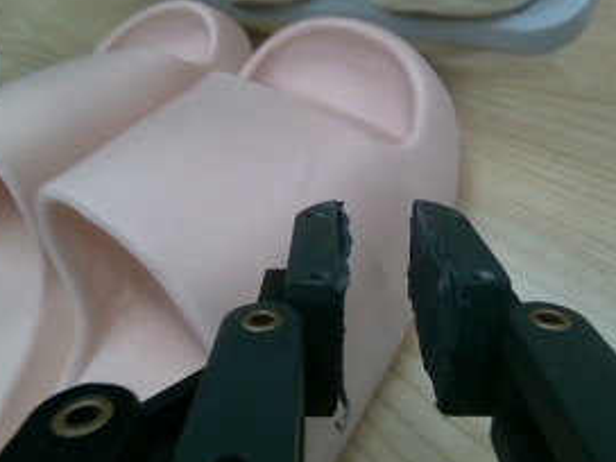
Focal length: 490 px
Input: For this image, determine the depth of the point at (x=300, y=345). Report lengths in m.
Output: About 0.067m from the camera.
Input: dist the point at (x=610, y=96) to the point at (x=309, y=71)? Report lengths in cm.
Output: Just about 11.4cm.
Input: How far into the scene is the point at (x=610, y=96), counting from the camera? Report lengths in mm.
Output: Depth: 174mm.
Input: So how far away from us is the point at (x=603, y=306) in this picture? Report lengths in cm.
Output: Roughly 14.2cm.
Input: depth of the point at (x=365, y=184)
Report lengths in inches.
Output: Maybe 5.2in.
